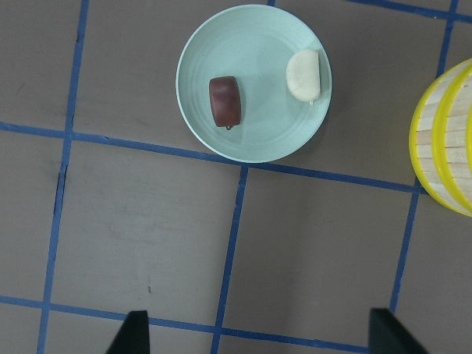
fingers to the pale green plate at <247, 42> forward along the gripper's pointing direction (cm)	34.4
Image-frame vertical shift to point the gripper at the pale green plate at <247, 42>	up
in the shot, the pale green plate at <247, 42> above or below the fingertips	above
